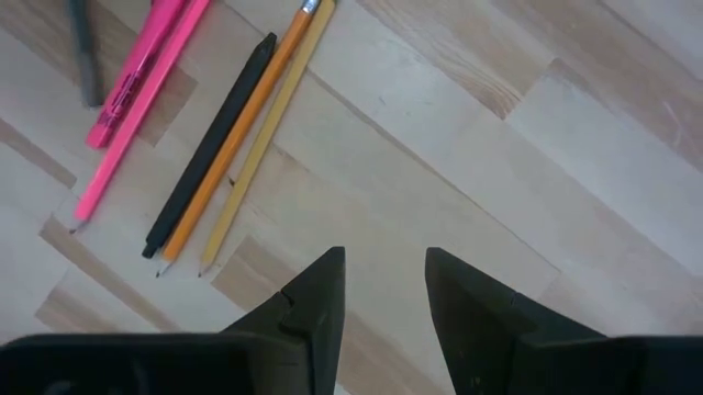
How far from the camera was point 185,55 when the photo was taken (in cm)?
20.0

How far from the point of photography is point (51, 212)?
212 mm

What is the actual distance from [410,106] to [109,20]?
0.178m

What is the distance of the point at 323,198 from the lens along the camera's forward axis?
20.3 cm

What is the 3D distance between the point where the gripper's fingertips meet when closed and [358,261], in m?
0.098

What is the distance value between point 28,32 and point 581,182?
32.5 centimetres

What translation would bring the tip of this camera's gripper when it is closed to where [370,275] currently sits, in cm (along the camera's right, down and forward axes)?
(0.0, 2.5, 9.7)

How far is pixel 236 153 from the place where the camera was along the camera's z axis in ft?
0.667

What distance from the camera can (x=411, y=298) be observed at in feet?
0.675

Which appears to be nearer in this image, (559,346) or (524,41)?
(559,346)

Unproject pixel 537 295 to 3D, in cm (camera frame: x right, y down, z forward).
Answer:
(10.6, 5.5, 20.2)

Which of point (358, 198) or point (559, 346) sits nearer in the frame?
point (559, 346)

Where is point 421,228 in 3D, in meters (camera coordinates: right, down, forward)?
(0.039, 0.016, 0.202)

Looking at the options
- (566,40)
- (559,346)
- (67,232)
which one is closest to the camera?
(559,346)

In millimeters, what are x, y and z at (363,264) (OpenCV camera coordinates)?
(6, 38, 205)

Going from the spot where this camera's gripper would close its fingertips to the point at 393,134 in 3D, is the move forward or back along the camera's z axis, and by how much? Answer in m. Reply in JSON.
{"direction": "forward", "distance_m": 0.089}

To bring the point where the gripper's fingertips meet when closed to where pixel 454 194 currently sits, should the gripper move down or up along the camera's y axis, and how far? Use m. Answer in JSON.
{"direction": "up", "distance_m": 0.021}

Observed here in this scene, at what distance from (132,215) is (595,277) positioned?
270 mm

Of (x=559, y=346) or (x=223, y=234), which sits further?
(x=223, y=234)

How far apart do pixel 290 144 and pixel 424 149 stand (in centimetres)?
7.5

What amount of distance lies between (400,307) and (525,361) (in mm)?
155

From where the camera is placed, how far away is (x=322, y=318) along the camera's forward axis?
0.066m

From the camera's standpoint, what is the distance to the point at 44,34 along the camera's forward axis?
0.666ft

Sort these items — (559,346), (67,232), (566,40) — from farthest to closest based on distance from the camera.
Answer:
1. (67,232)
2. (566,40)
3. (559,346)

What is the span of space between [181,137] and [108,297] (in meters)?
0.109

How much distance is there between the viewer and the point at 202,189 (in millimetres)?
203

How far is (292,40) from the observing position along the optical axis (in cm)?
19.3
